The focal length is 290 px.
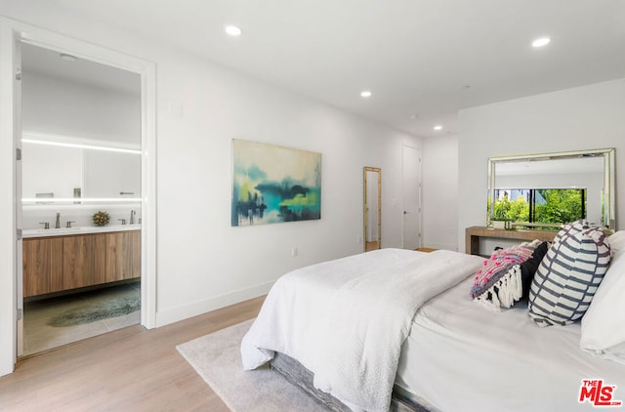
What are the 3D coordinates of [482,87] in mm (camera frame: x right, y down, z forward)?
(2136, -1487, 3645)

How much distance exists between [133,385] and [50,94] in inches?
138

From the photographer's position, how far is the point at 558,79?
342 cm

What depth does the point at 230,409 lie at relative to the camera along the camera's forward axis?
1650mm

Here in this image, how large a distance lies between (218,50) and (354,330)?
279 centimetres

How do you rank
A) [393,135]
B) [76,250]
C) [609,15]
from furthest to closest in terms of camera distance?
1. [393,135]
2. [76,250]
3. [609,15]

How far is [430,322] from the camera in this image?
4.30 ft

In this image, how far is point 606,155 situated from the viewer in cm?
352

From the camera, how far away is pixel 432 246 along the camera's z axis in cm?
668

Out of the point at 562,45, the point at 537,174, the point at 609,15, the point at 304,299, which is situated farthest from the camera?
the point at 537,174

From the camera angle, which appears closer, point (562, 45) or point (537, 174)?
point (562, 45)

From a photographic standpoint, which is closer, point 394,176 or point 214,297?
point 214,297

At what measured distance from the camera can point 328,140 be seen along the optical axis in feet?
14.5

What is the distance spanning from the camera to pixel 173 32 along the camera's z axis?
8.34 ft

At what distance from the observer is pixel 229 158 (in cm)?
323

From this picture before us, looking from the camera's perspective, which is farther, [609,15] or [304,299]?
[609,15]

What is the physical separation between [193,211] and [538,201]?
449cm

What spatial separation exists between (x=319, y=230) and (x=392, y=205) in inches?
83.0

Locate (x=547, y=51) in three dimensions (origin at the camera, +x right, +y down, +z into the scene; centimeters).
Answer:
(224, -148, 278)

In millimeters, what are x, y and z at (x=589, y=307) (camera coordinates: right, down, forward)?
(1101, 402, 1156)

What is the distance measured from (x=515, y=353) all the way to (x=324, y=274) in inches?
43.0

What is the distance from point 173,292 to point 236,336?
825 mm

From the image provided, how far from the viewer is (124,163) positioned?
161 inches
